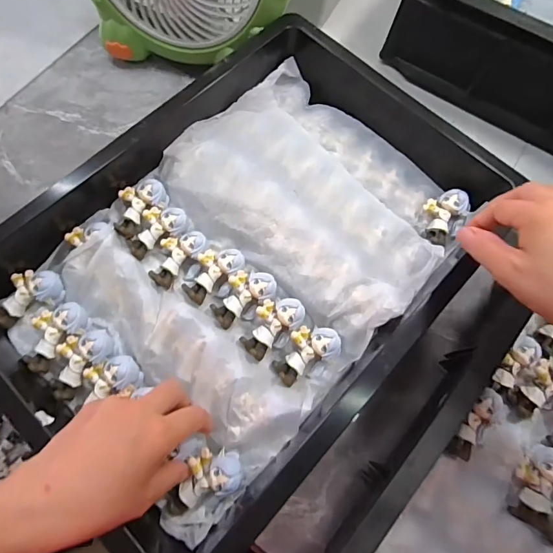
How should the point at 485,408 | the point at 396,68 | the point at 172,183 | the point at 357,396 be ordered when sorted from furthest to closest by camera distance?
the point at 396,68, the point at 172,183, the point at 485,408, the point at 357,396

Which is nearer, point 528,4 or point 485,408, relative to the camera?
point 485,408

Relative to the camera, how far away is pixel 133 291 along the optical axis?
1.110 ft

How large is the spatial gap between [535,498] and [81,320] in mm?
399

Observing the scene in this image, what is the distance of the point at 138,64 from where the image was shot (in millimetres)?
483

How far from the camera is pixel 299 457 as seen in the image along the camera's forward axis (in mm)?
290

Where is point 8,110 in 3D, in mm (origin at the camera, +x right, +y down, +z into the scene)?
(-326, -200, 447)

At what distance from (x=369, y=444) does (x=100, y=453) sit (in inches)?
9.73

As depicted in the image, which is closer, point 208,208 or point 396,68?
point 208,208

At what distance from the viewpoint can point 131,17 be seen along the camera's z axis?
420 mm

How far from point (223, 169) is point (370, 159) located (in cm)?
16.6

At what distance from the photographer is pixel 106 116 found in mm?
451

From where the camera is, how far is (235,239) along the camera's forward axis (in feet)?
1.254

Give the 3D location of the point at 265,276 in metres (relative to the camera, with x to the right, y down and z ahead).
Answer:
(-0.012, 0.000, 0.358)

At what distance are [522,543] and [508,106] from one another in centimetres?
44.6

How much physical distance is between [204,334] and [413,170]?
285mm

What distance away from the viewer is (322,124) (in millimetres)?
444

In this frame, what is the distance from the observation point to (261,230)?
1.222ft

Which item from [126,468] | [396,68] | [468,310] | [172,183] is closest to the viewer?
[126,468]

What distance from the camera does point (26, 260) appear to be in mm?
351

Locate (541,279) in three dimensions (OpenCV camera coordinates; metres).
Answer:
(0.159, 0.001, 0.254)

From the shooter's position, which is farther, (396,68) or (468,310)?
(396,68)

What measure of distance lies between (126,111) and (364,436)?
448 millimetres
